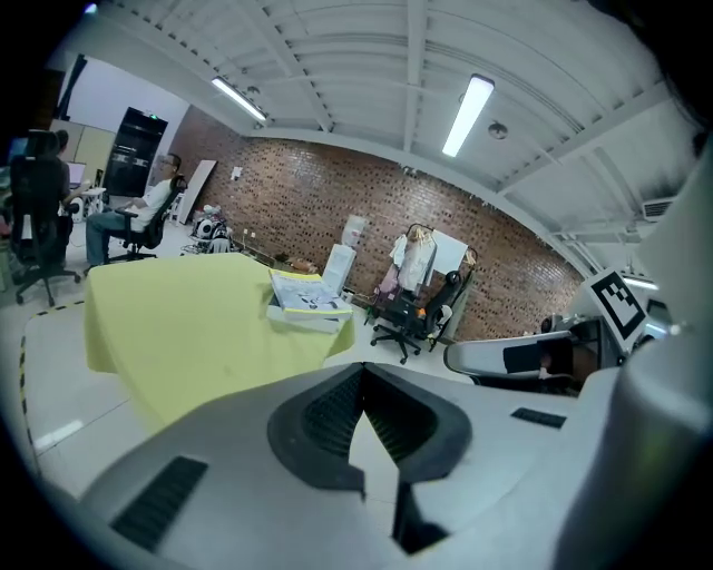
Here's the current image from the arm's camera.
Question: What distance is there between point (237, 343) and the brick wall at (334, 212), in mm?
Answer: 2748 millimeters.

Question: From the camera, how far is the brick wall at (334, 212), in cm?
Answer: 266.8 centimeters.

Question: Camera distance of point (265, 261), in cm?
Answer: 289.8 centimeters.

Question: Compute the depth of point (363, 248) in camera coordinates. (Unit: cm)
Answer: 267.4 centimeters.

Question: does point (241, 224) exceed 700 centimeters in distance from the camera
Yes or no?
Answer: No.

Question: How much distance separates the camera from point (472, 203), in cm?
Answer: 230.2 centimeters.

